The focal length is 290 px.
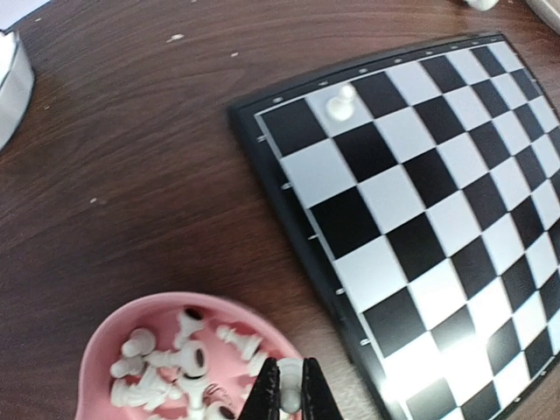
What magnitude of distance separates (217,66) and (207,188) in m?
0.09

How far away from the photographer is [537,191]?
16.8 cm

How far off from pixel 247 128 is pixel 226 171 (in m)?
0.03

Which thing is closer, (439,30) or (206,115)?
(206,115)

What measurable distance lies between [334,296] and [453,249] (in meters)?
0.08

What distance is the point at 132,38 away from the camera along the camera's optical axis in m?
0.20

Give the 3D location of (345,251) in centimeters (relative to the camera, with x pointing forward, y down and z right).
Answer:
(15.5, 1.8, 3.1)

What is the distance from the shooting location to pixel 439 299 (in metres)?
0.15

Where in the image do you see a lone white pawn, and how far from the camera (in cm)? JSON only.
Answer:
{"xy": [340, 102], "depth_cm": 16.3}

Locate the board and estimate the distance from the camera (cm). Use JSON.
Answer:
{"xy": [420, 220], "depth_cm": 16.0}

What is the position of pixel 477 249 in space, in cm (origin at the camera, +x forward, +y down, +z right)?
(15.8, 2.0, 11.9)

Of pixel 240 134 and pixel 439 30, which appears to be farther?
pixel 439 30

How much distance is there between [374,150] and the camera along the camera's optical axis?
166mm

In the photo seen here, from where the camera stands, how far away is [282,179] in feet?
0.53

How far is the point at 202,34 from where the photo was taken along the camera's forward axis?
0.646ft

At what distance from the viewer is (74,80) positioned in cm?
18.7

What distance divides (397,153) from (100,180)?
19.5cm

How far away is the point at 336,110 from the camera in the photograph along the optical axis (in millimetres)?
164
